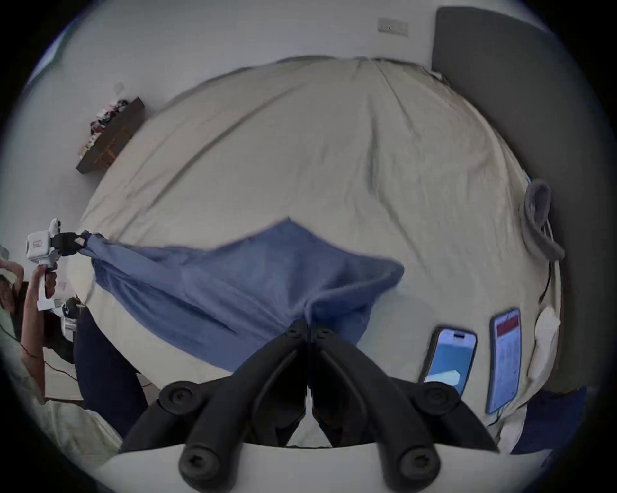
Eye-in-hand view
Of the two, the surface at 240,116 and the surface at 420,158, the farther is the surface at 240,116.
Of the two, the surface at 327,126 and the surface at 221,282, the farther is the surface at 327,126.
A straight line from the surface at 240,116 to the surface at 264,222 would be 40 cm long.
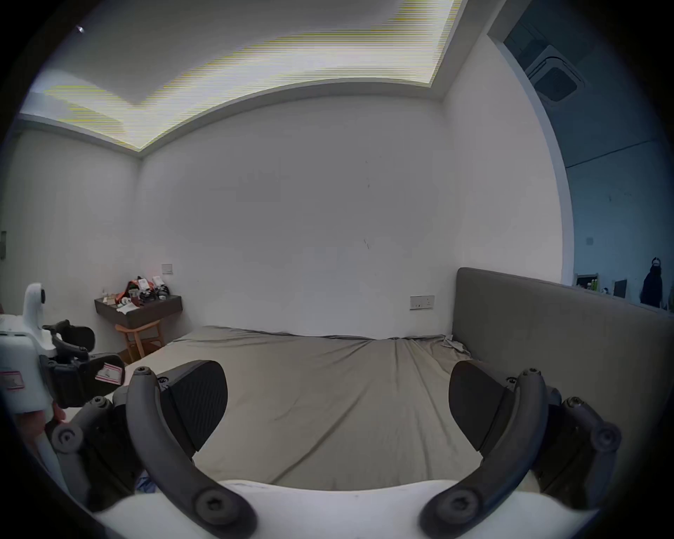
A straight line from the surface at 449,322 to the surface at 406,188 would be 100 cm long.
